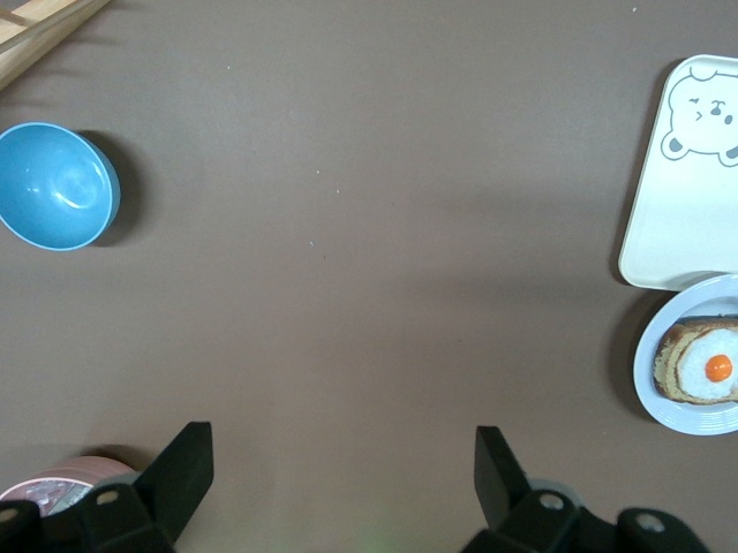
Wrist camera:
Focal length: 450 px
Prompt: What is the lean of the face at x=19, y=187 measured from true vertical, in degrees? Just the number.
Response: 41

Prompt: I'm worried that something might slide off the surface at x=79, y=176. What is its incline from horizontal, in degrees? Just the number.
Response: 7

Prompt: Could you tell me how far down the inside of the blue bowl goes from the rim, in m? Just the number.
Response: 0.04

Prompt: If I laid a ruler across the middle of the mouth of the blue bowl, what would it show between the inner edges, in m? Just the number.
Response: 0.12

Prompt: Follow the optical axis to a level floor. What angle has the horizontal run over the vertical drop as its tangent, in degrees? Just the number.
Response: 14

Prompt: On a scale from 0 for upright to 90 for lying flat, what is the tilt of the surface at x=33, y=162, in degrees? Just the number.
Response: 50

